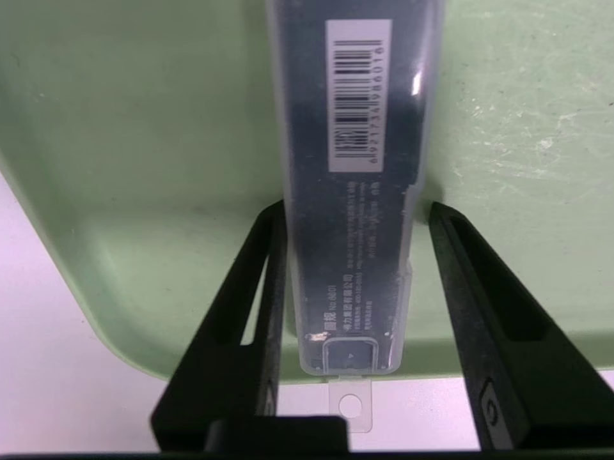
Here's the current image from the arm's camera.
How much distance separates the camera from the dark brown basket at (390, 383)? I can't find the dark brown basket in this picture.
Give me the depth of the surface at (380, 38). It's 0.083 meters away.
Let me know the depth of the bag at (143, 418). I can't spot any bag.
